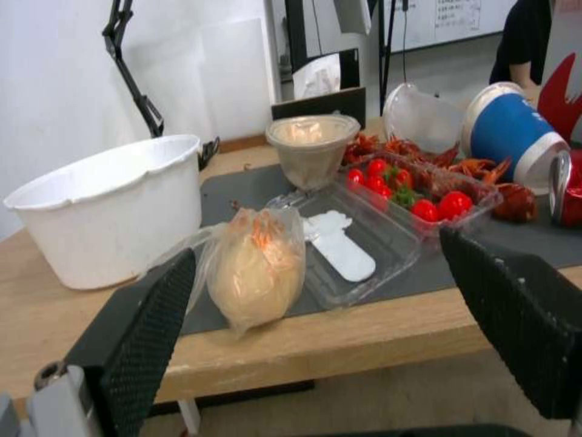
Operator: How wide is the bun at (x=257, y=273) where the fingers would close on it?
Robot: 8.4 centimeters
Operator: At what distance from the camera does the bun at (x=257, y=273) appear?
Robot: 23.2 centimeters
